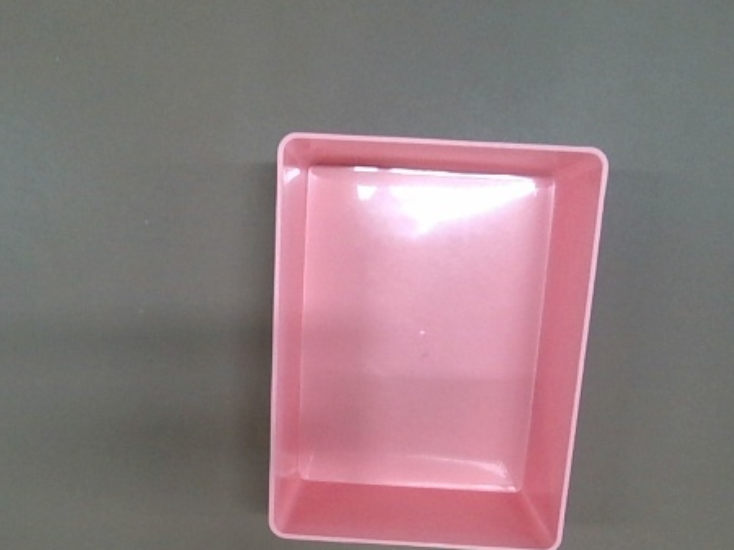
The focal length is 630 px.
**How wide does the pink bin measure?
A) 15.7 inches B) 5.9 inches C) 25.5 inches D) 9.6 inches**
D)

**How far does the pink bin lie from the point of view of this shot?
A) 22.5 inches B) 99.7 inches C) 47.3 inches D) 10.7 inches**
A)

